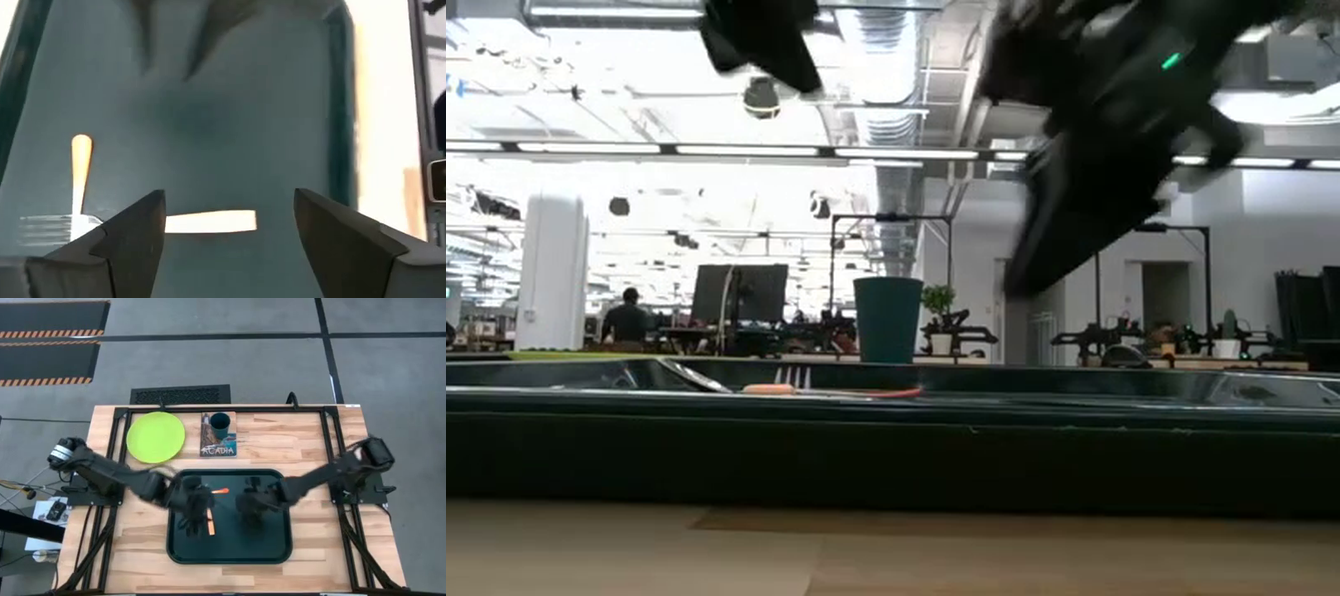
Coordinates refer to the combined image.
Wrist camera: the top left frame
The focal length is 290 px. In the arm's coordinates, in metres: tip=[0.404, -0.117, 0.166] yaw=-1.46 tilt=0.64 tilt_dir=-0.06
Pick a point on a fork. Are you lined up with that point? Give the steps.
Fork: at (210, 222)
Where the gripper would land if lowered straight down: (193, 220)
Error right in the image ≈ 0.016 m
Error up in the image ≈ -0.002 m
Image right, in the arm's axes = (cos(yaw), sin(yaw)) = (cos(-1.46), sin(-1.46)) = (0.111, -0.994)
Image up, in the arm's axes = (-sin(yaw), cos(yaw)) = (0.994, 0.111)
Move = error right × image right + error up × image up = 0.016 × (0.111, -0.994) + (-0.002) × (0.994, 0.111) = (0.000, -0.016) m
New position = tip + move = (0.404, -0.117) + (0.000, -0.016) = (0.404, -0.133) m
Distance to move = √(0.000² + (-0.016)²) = 0.016 m
Lined up (within 0.02 m)? 0.016 < 0.02, so yes
